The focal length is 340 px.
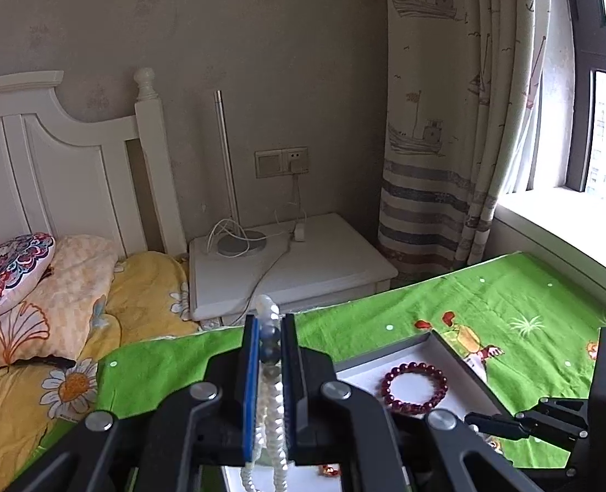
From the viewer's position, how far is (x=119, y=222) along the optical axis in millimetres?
944

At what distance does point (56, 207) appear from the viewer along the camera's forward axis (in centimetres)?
84.9

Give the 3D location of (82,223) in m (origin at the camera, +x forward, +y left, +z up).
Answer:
(0.901, 0.690, 0.070)

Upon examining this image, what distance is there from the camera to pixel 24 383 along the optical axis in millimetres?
517

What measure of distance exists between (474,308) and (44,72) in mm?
1176

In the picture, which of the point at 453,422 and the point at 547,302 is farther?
the point at 547,302

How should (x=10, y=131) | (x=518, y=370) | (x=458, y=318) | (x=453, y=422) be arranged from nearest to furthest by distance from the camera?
(x=453, y=422)
(x=518, y=370)
(x=458, y=318)
(x=10, y=131)

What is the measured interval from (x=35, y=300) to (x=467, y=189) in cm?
111.3

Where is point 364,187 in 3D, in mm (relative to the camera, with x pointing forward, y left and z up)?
(1200, -225, 211)

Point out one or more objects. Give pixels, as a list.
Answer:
- white pearl necklace (272,431)

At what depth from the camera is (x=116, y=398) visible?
35.1 cm

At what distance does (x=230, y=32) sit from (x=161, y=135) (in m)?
0.37

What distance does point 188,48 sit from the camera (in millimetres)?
824

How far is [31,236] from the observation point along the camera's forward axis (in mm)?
746

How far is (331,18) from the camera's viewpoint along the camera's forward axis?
2.952 feet

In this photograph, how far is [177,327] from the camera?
0.72m

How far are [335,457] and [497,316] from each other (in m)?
0.51

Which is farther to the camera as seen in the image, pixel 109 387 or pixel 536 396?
pixel 109 387
